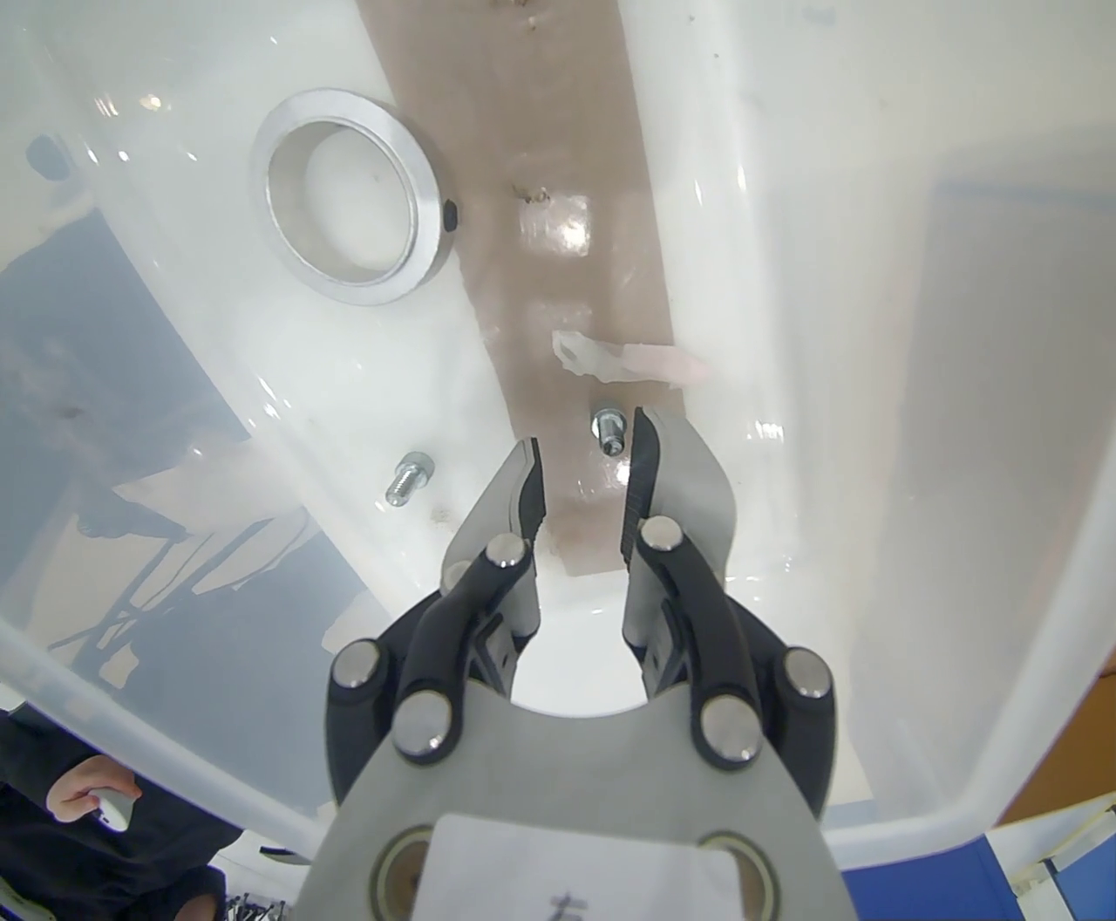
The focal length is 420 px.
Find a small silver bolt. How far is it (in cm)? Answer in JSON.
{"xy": [606, 430], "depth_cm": 14.4}
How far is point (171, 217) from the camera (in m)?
0.110
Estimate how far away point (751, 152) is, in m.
0.105
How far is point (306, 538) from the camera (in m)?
0.170
